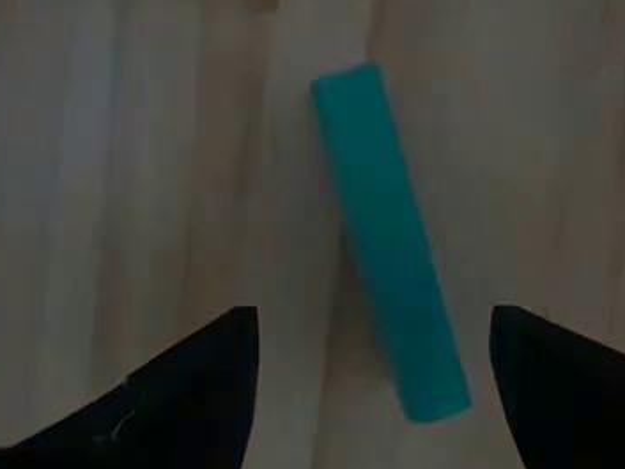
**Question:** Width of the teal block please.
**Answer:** ~0.016 m.

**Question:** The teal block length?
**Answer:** ~0.075 m.

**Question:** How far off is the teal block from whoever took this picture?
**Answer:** ~0.118 m.

